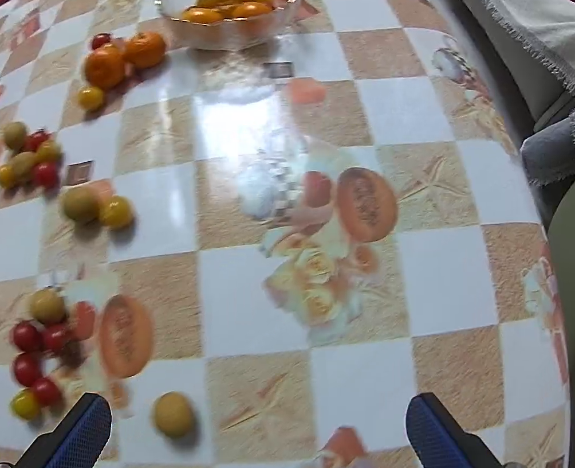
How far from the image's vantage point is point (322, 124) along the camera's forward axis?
0.820ft

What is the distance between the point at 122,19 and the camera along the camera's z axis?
30.7 centimetres

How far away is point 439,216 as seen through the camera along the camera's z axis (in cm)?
22.3

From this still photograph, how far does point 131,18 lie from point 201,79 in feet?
0.501

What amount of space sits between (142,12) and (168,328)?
336mm

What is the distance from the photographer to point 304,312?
20.5 cm

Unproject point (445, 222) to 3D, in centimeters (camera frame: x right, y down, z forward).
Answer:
(10.6, -1.1, 22.1)

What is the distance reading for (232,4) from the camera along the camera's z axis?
0.267 m

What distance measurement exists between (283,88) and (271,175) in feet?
0.268

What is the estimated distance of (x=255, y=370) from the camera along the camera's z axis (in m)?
0.193

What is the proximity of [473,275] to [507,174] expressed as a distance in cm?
9.1

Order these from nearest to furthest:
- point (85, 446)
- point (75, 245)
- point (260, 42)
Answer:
1. point (85, 446)
2. point (75, 245)
3. point (260, 42)

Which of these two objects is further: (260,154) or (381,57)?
(381,57)

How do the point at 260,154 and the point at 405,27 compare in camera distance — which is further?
the point at 405,27

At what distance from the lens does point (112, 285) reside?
20.9 cm

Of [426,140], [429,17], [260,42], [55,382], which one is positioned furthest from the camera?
[429,17]

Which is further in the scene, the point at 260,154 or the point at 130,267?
the point at 260,154

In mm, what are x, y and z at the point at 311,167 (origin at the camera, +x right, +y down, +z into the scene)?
(17, -45, 237)

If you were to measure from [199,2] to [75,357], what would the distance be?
1.060 ft

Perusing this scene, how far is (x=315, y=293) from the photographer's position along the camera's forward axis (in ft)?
0.684

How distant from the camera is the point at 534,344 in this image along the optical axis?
18.8 cm

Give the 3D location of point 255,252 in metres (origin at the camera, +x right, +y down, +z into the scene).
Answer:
(-0.020, 0.011, 0.217)

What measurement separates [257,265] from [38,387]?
0.545 feet
